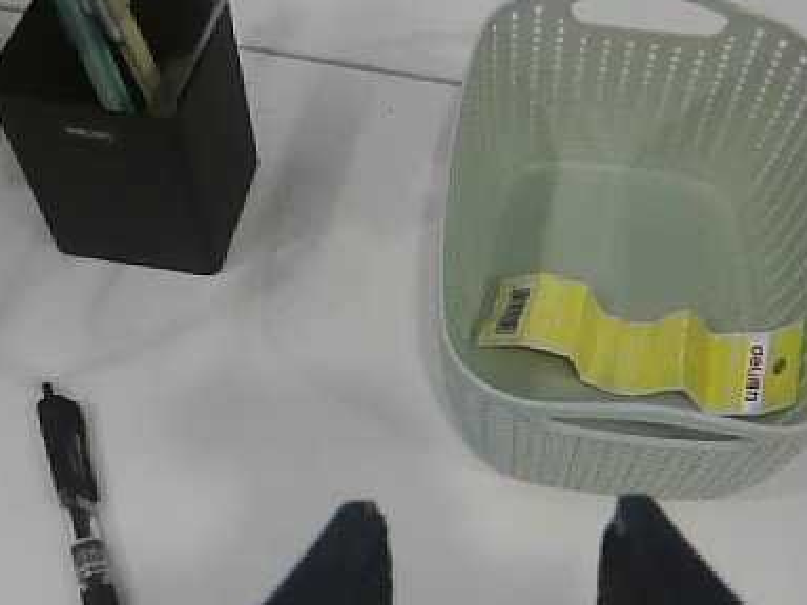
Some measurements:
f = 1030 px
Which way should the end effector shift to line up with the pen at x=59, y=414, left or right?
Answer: left
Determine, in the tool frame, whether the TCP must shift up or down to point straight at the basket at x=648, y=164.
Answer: down
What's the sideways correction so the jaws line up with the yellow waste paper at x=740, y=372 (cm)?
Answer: 11.1 centimeters to the right
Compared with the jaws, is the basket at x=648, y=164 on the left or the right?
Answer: right
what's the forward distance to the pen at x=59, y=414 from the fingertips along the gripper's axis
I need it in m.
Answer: 0.265 meters
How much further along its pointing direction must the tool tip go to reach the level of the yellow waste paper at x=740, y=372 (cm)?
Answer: 28.5 centimeters
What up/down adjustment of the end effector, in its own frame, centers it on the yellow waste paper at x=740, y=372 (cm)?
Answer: 13.2 centimeters down
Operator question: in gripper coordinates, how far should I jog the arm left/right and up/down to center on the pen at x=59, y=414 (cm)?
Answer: 16.8 centimeters to the left, 13.6 centimeters down
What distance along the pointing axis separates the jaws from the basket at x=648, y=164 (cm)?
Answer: 39.4 centimeters
